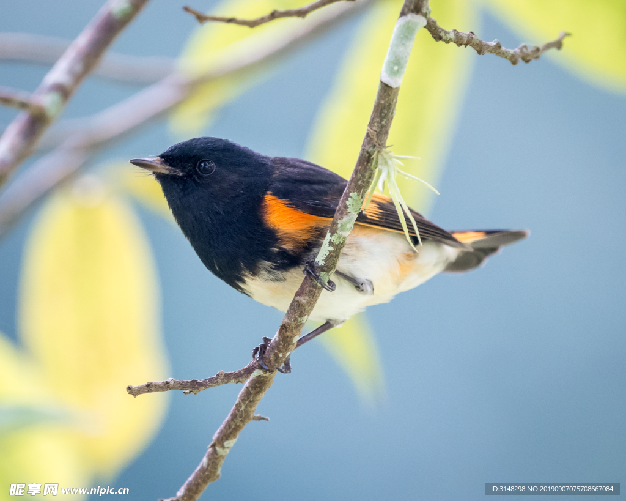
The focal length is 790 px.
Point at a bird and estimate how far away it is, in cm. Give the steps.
Position in the image: (293, 228)
Opposite edges: (130, 162), (477, 265)
Apparent size = sqrt((477 - 130)**2 + (265 - 162)**2) = 362 px
Actual size ~ 10.8 cm
Depth = focal length * actual size / apparent size = 790 * 10.8 / 362 = 23.6 cm
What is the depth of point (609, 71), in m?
0.197
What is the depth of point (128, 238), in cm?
29.0
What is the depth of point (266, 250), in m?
0.226
